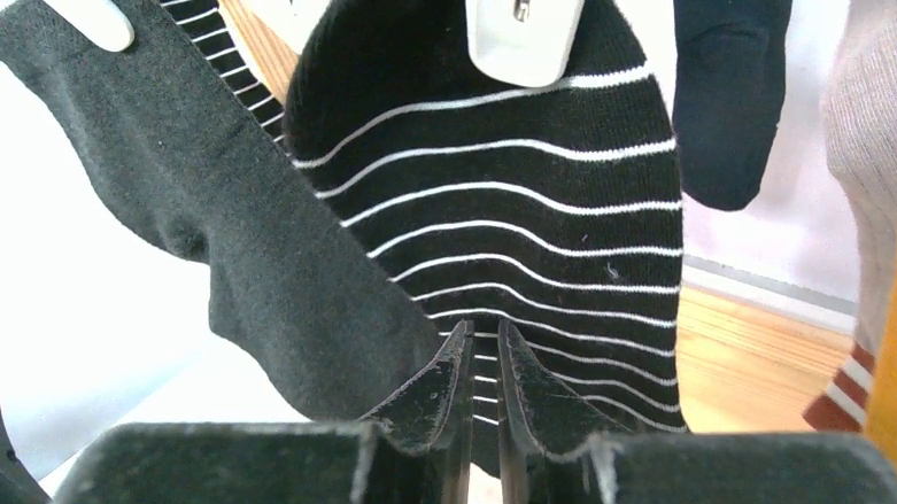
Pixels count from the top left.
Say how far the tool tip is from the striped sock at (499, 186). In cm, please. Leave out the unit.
4.7

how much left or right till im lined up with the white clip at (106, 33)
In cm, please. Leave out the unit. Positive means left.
+11.4

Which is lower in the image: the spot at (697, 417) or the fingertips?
the spot at (697, 417)

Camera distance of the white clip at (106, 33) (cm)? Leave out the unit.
14.7

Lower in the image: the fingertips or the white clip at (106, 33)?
the fingertips

